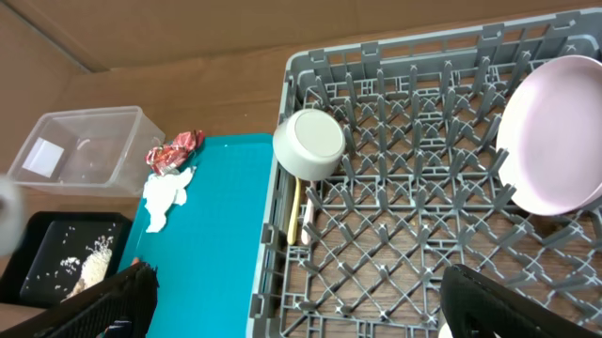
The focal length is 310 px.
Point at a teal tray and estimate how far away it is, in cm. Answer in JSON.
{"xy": [201, 252], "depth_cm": 55.4}
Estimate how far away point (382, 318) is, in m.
0.41
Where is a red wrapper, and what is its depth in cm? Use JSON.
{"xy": [167, 155], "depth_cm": 62.0}
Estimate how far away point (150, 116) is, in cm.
76.0
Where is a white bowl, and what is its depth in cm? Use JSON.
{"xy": [308, 135], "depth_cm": 45.6}
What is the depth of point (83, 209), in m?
0.68
